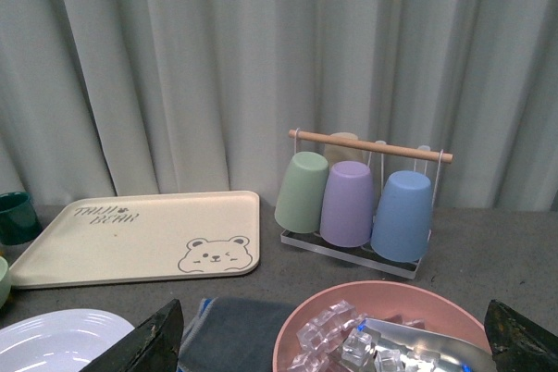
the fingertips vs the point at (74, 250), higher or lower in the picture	lower
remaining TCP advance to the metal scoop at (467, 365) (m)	0.130
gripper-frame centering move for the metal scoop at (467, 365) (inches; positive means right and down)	(5.3, 7.2)
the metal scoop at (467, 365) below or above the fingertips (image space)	below
